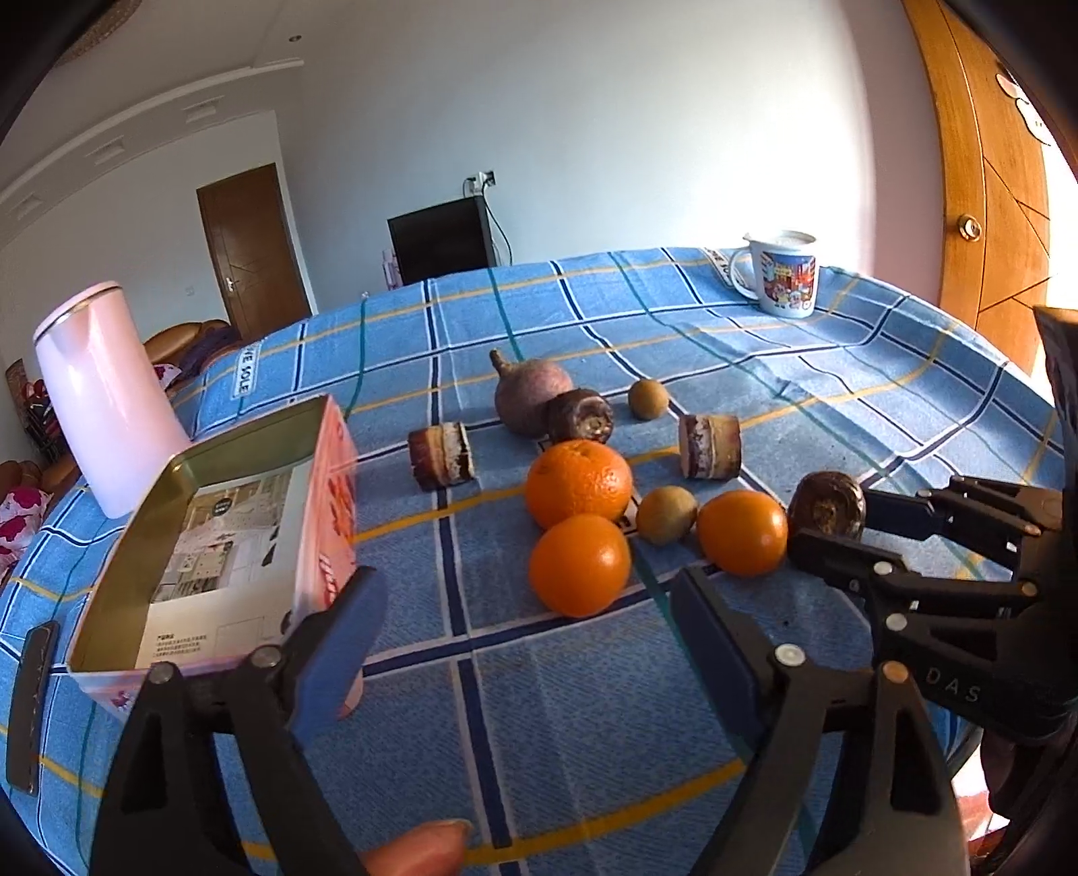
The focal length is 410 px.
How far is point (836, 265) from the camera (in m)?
0.41
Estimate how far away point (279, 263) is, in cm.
334.3
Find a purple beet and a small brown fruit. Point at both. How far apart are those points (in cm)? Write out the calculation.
Purple beet: at (529, 385), depth ≈ 23.0 cm
Small brown fruit: at (649, 399), depth ≈ 24.3 cm
Difference in the image plane ≈ 7.3 cm
Depth difference = 24.3 - 23.0 = 1.3 cm
Distance = √(difference in the image plane² + depth difference²) = √(7.3² + 1.3²) = 7.4 cm
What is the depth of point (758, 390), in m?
0.26
